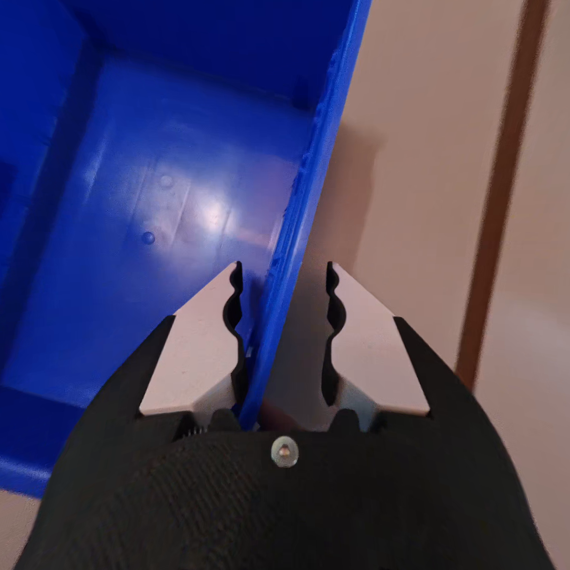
Measured from the camera, the spot at (523, 307) is 7.4 inches away.
The camera sees the spot at (240, 529) at a depth of 1.6 inches.
The range from the camera to the spot at (128, 97) is 7.1 inches.
Depth comparison of the spot at (127, 28) and the spot at (543, 180): the farther is the spot at (543, 180).
Along the camera's viewing axis, the spot at (252, 340) is 5.2 inches out.
The spot at (126, 149) appears at a camera distance of 7.1 inches.
